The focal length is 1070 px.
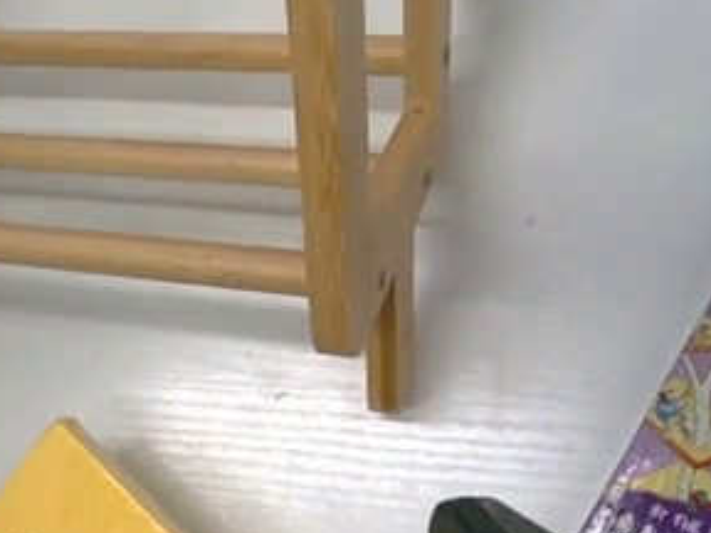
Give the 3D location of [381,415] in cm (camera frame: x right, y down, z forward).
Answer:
(0.9, 5.8, 41.5)

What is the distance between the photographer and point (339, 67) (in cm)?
27.2

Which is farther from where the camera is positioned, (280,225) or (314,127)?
(280,225)

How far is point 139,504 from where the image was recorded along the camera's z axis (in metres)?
0.377

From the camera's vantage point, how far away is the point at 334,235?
289 mm

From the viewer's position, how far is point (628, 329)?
407 mm

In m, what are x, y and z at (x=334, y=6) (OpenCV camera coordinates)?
(-0.006, -0.062, 0.265)

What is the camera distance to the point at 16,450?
0.441 m

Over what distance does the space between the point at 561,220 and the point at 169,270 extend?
156 mm

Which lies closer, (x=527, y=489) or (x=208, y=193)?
(x=527, y=489)

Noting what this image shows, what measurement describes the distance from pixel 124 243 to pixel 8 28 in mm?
191

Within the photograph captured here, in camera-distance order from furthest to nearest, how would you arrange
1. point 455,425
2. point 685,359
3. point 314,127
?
point 455,425
point 685,359
point 314,127

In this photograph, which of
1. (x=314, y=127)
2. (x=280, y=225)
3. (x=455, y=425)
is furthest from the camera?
(x=280, y=225)

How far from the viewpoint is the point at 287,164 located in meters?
0.402

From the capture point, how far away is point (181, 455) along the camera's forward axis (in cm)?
42.7

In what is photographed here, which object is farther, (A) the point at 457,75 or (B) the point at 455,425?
(A) the point at 457,75

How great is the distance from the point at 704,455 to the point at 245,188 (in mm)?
203

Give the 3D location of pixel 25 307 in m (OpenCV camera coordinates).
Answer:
(-0.146, 0.017, 0.457)

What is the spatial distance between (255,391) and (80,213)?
115mm

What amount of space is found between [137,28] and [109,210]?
0.084 meters

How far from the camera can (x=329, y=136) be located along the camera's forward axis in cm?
27.6

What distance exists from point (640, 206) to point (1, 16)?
0.973 feet

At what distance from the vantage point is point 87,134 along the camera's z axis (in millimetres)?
470
